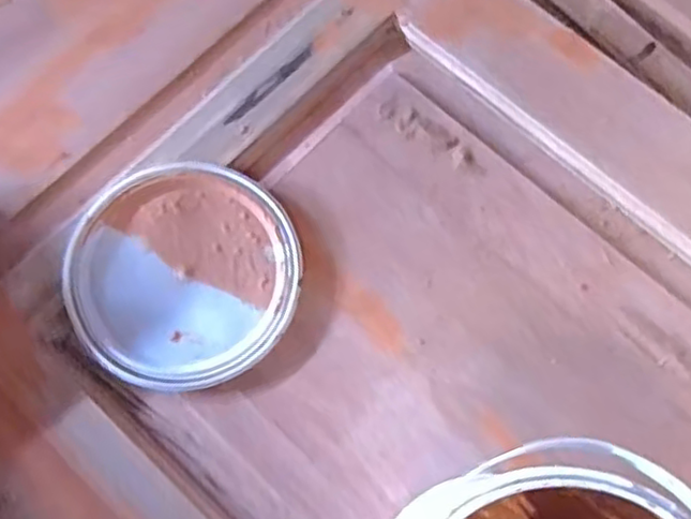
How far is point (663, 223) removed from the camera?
57.8cm

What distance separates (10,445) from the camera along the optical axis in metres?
0.51

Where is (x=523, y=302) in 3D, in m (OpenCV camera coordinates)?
(0.137, 0.033, 0.546)

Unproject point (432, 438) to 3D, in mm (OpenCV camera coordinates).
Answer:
(64, 132, 524)

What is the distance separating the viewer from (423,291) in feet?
1.78

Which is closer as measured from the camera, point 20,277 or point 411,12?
point 20,277

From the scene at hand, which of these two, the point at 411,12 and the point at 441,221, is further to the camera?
the point at 411,12

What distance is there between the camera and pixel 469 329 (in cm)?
54.1

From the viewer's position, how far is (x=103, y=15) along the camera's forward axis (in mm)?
634

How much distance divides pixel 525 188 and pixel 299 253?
190 mm

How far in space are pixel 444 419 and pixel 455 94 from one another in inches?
10.84

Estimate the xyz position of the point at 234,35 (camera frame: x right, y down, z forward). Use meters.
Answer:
(-0.099, -0.199, 0.631)

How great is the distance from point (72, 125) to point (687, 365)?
20.89 inches

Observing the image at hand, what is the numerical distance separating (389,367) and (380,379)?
0.01 m

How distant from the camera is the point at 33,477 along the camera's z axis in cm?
50.2

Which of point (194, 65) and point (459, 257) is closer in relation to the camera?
point (459, 257)

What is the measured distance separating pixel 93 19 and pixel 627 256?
0.50 m

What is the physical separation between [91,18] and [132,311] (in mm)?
276

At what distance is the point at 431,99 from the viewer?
2.008 feet

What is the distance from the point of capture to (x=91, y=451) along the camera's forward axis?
0.51 meters

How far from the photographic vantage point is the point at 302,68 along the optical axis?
61.8cm
